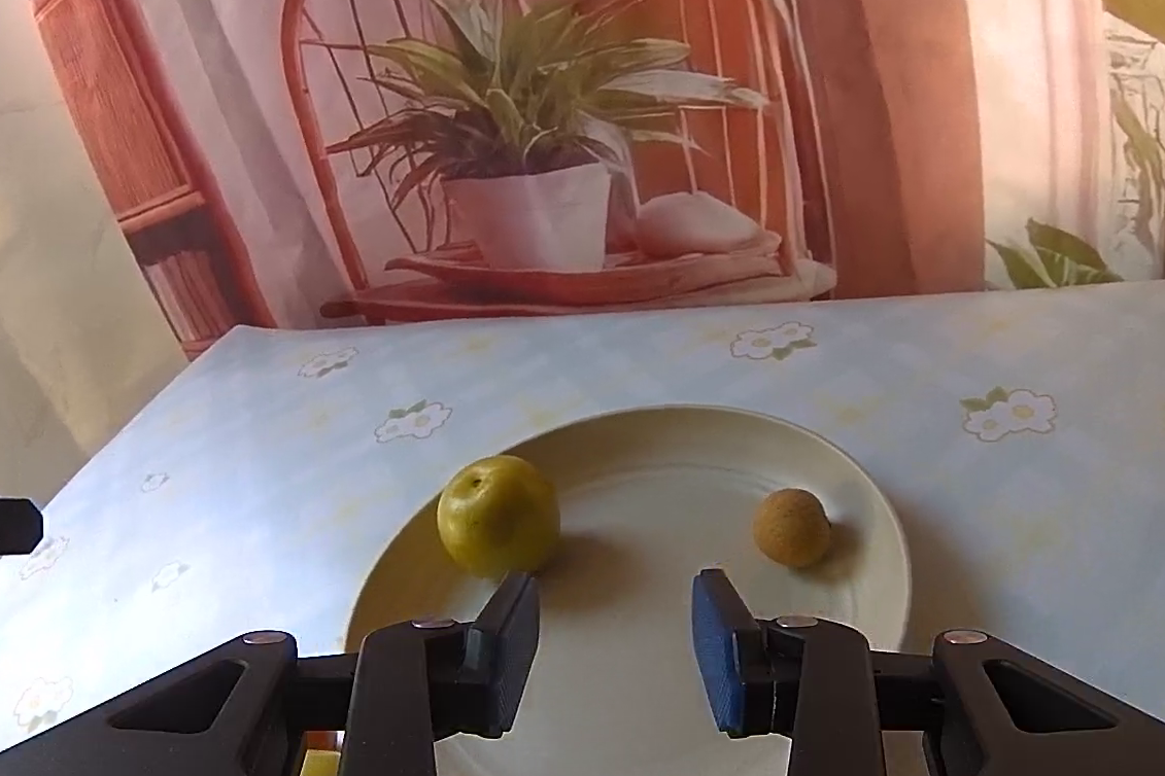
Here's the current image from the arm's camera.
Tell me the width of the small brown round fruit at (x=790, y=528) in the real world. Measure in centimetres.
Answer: approx. 2.8 cm
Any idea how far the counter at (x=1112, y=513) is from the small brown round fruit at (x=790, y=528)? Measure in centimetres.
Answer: approx. 13.4 cm
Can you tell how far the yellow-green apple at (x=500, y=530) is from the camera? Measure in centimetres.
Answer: approx. 28.9 cm
